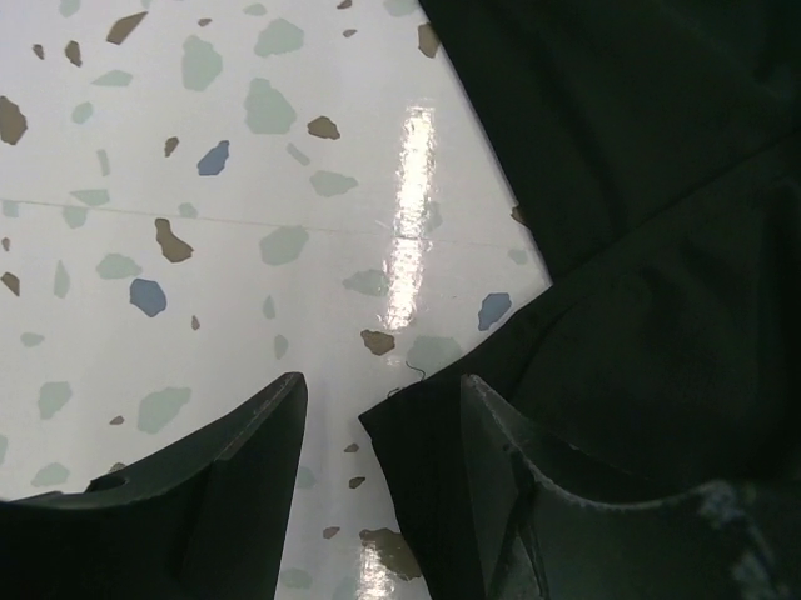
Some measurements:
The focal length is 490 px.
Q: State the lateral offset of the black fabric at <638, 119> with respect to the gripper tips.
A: 89 mm right
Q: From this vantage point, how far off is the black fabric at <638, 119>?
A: approx. 169 mm
